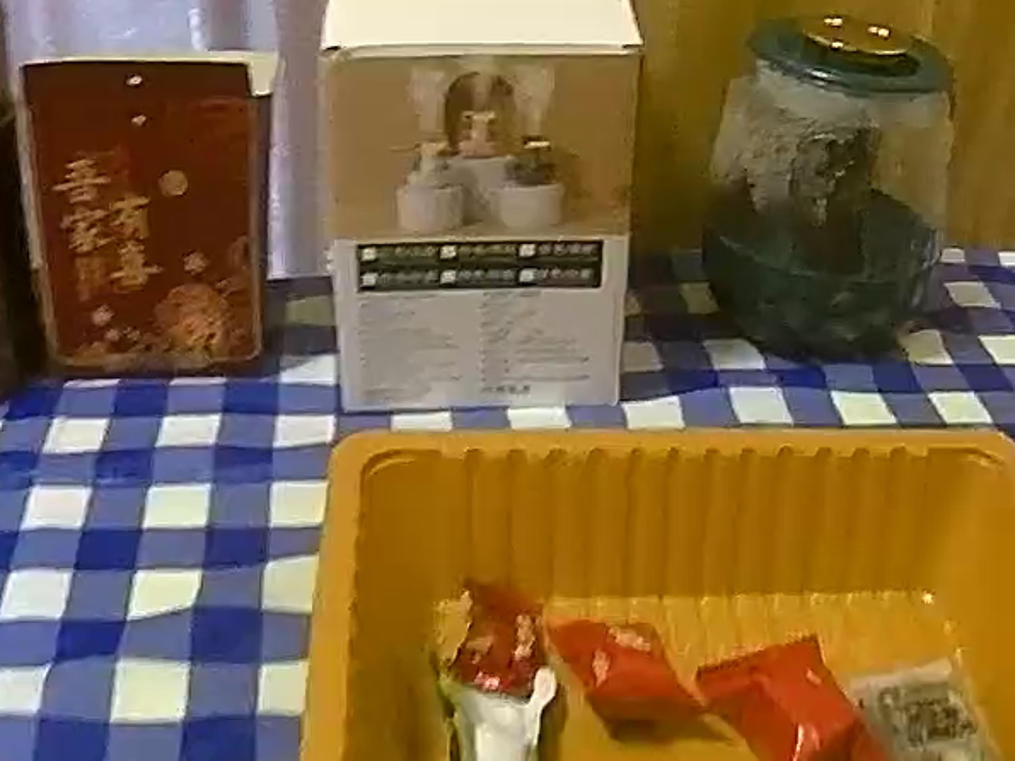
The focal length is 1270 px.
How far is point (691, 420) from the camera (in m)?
0.598
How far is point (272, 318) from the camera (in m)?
0.651
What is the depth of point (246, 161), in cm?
53.6
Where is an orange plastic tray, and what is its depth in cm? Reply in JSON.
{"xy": [879, 545], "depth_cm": 50.7}
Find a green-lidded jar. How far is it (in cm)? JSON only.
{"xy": [833, 144], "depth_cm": 57.1}
